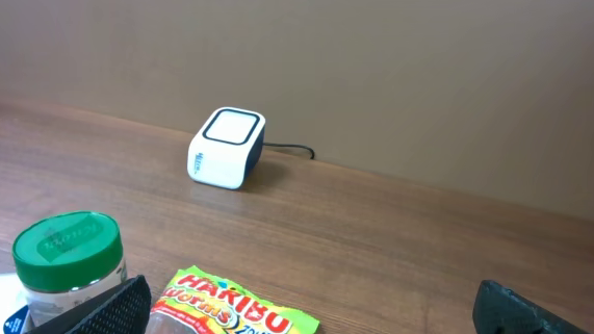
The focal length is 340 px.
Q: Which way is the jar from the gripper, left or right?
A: Left
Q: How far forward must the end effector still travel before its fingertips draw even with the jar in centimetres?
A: 12 centimeters
